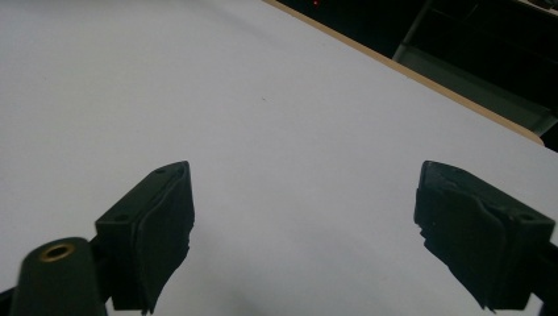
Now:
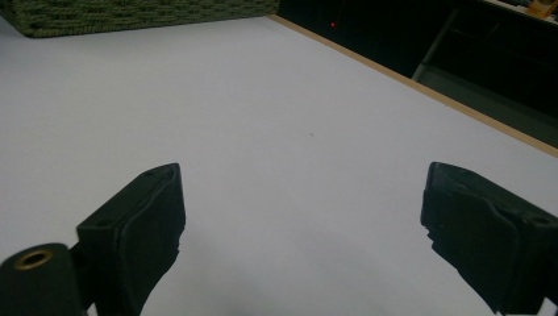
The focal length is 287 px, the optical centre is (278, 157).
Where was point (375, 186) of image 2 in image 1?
[322, 147]
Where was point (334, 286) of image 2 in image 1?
[265, 234]
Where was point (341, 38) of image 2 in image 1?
[323, 17]
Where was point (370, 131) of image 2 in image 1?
[325, 97]
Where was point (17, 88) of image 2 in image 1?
out of view
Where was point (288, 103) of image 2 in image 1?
[245, 69]
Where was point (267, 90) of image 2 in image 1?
[224, 56]
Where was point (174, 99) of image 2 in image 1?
[122, 61]
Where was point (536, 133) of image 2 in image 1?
[508, 114]
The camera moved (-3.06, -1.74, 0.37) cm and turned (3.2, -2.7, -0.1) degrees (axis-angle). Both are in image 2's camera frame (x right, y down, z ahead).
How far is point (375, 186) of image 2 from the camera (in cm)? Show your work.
In image 1: (322, 147)
Lens distortion: small
Without the rotation = (322, 147) rotated by (-3.2, 2.7, 0.1) degrees = (336, 163)
Disparity in x = 336 - 375 = -39 px
Pixels from centre = 336 - 278 = 58 px
Depth = (focal length * move right - pixels from centre * move ahead) / disparity = (287 * (-3.06) - 58 * 0.37) / (-39) = (-878.22 - 21.46) / (-39) = -899.68 / (-39) = 23.1 cm
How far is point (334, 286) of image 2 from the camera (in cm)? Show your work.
In image 1: (265, 234)
Lens distortion: small
Without the rotation = (265, 234) rotated by (-3.2, 2.7, 0.1) degrees = (278, 251)
Disparity in x = 278 - 334 = -56 px
Pixels from centre = 278 - 278 = 0 px
Depth = (focal length * move right - pixels from centre * move ahead) / disparity = (287 * (-3.06) - 0 * 0.37) / (-56) = (-878.22 - 0) / (-56) = -878.22 / (-56) = 15.7 cm
